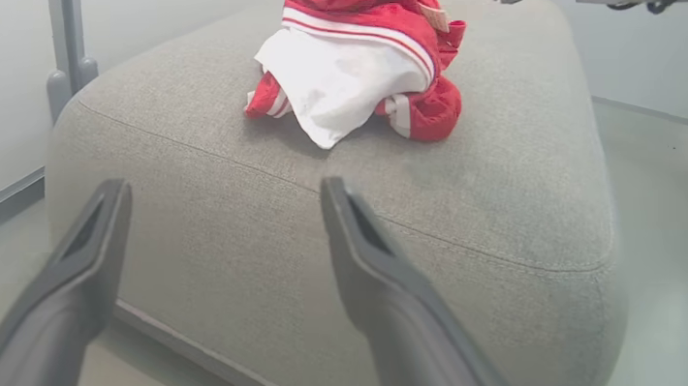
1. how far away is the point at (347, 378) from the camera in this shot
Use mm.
Approximately 433 millimeters.
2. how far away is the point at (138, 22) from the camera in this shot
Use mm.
Approximately 866 millimeters.
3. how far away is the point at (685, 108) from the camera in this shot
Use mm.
Approximately 1507 millimeters.
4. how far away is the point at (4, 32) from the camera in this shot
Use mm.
Approximately 581 millimeters.
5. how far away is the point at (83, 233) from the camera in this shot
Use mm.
Approximately 83 millimeters.
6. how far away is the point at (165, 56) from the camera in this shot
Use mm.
Approximately 521 millimeters.
